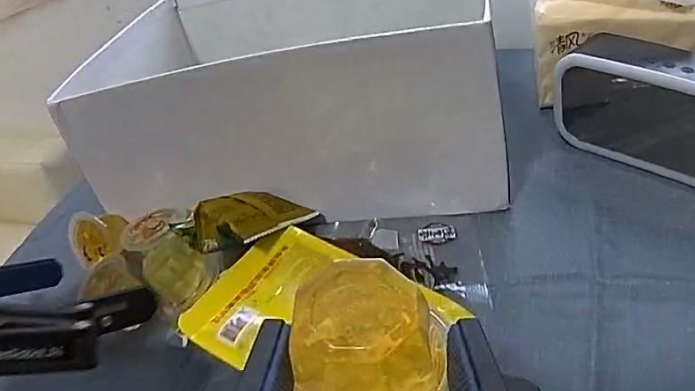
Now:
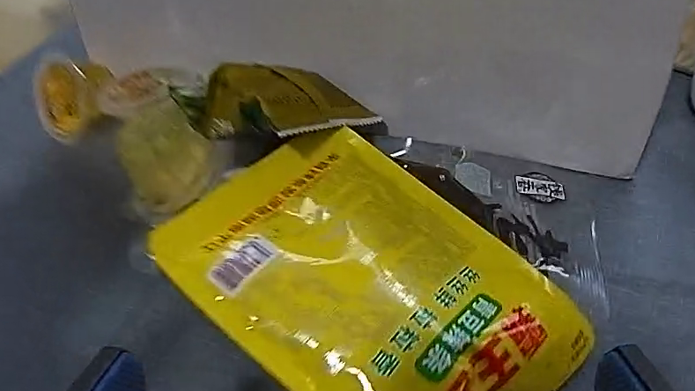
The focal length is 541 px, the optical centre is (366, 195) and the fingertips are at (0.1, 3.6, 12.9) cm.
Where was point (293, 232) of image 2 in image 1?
[265, 300]
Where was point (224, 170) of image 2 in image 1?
[217, 272]
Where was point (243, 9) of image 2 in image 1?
[205, 159]
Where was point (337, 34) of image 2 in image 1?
[272, 163]
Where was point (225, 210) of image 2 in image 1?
[221, 296]
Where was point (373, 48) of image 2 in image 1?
[298, 167]
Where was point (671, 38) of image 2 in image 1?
[496, 106]
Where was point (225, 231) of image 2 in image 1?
[223, 308]
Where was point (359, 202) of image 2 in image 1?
[303, 273]
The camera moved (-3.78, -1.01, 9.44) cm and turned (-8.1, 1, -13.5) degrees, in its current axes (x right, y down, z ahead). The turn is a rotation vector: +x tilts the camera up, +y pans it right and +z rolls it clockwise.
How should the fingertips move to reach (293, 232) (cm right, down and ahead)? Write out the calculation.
Same point in image 1: (265, 300)
Lens distortion: too large to triangulate
Estimated depth ≈ 16.8 cm
Right of the camera = (x - centre x) * depth / focal length = (293 - 366) * 16.8 / 541 = -2.3 cm
Down from the camera = (y - centre y) * depth / focal length = (232 - 195) * 16.8 / 541 = 1.1 cm
Offset = (right, down, depth) - fingertips = (-2.3, 1.1, 16.8) - (0.1, 3.6, 12.9) = (-2.4, -2.5, 3.9) cm
Would closing now pinch that exact spot? no
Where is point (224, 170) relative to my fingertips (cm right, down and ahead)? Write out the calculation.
Same point in image 1: (217, 272)
Lens distortion: too large to triangulate
Estimated depth ≈ 21.4 cm
Right of the camera ≈ -5.8 cm
Down from the camera ≈ -1.0 cm
Offset = (right, down, depth) - fingertips = (-5.8, -1.0, 21.4) - (0.1, 3.6, 12.9) = (-5.9, -4.6, 8.5) cm
Would closing now pinch that exact spot? no
